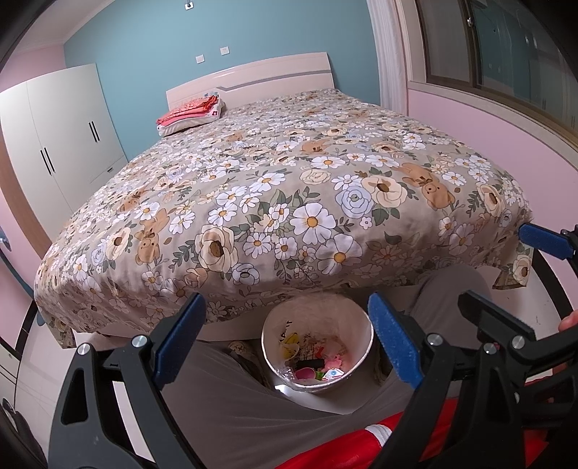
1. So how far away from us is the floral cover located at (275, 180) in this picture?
17.7 inches or so.
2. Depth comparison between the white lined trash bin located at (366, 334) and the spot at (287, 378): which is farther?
I think the white lined trash bin located at (366, 334).
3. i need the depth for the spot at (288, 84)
It's roughly 73.6 inches from the lens.
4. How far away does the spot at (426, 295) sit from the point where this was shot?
The camera is 13.7 inches from the spot at (426, 295).
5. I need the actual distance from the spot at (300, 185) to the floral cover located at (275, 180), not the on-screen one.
Around 2.5 inches, point to point.
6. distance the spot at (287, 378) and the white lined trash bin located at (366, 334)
About 8.2 inches apart.
